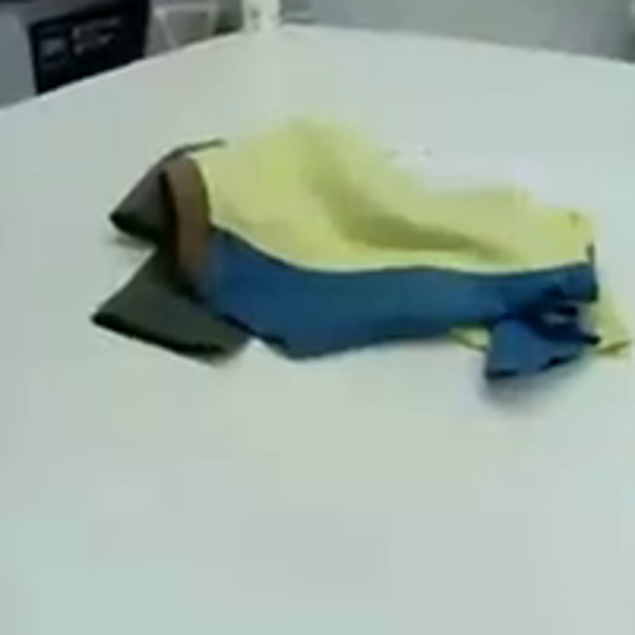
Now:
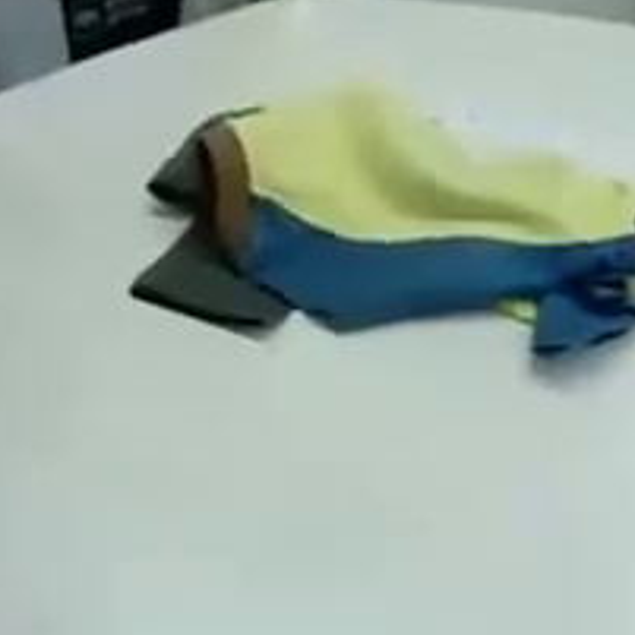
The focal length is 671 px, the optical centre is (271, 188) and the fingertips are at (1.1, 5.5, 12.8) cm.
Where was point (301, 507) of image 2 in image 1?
[262, 524]
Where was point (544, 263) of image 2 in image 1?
[498, 291]
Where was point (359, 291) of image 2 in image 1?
[316, 318]
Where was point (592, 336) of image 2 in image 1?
[543, 361]
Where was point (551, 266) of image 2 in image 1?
[504, 294]
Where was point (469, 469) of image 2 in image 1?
[424, 489]
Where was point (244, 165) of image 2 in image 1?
[205, 197]
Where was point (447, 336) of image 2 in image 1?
[401, 362]
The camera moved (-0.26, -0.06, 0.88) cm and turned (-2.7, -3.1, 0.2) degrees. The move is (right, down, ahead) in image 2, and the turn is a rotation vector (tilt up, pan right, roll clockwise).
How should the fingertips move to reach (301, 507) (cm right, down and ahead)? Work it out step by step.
Match in image 1: (262, 524)
Lens distortion: too large to triangulate
Depth by eye ≈ 22.2 cm
Right of the camera ≈ 1.1 cm
Down from the camera ≈ 11.5 cm
From the fingertips = (right, down, depth) − fingertips = (1.1, 11.5, 22.2) − (1.1, 5.5, 12.8) = (0.0, 6.0, 9.4) cm
Between the fingers? no
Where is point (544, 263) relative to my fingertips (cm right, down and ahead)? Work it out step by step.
Match in image 1: (498, 291)
Lens distortion: too large to triangulate
Depth by eye ≈ 31.8 cm
Right of the camera ≈ 13.8 cm
Down from the camera ≈ 3.8 cm
From the fingertips = (right, down, depth) − fingertips = (13.8, 3.8, 31.8) − (1.1, 5.5, 12.8) = (12.7, -1.7, 19.0) cm
Between the fingers? no
